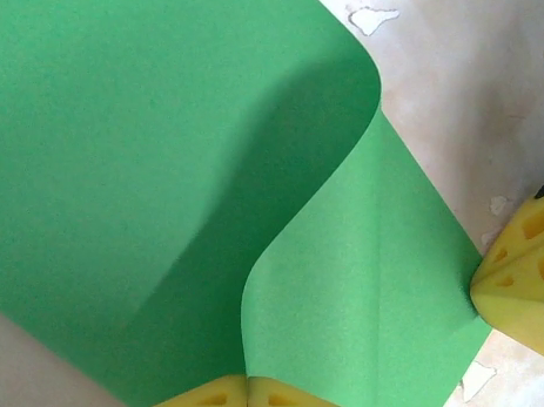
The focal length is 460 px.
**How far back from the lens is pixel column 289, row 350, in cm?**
9.6 centimetres

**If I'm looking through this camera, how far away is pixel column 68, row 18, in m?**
0.090 metres

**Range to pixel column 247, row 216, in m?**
0.109 metres

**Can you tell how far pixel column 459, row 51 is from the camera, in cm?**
14.2 centimetres

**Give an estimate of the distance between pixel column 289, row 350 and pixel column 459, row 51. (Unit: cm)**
10.2 centimetres

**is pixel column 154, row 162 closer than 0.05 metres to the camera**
no

